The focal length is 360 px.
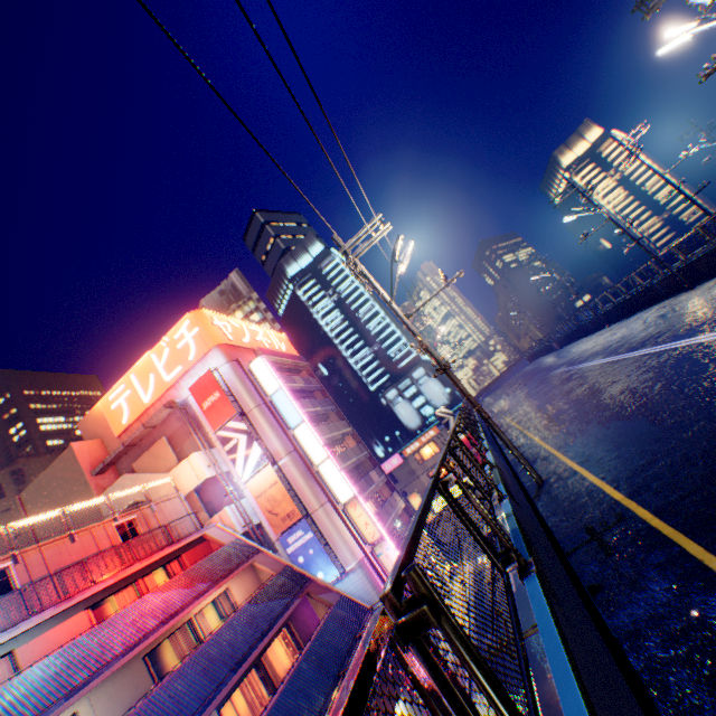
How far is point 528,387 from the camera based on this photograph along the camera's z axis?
33.1 meters

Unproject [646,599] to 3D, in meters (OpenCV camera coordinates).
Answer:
(3.38, 2.83, 4.20)

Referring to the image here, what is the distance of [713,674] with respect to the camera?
10.1 ft

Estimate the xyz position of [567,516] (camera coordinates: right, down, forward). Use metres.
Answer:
(4.20, 3.17, 7.16)

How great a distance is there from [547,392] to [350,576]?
1820 centimetres

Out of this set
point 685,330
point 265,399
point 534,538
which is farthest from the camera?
point 265,399

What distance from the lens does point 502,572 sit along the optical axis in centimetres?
357

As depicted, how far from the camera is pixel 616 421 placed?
9.96 metres

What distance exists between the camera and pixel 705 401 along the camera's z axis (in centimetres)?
748

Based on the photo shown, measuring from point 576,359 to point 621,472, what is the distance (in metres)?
23.2

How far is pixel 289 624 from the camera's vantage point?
1939cm

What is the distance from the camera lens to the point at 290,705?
45.1ft

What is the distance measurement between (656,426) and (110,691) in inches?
797

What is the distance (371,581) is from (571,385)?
18.1 m

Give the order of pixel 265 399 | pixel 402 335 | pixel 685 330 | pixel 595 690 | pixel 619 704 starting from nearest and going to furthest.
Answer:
pixel 595 690 < pixel 619 704 < pixel 685 330 < pixel 265 399 < pixel 402 335

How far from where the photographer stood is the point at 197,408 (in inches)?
1167

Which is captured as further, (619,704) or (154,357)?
(154,357)

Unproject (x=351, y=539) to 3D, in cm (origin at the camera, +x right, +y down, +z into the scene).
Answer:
(-44, 1298, 2556)

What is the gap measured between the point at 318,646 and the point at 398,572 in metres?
19.6

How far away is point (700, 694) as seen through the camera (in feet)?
9.85

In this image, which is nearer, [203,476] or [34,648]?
[34,648]

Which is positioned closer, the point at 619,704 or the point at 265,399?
the point at 619,704

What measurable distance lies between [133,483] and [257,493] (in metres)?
9.86
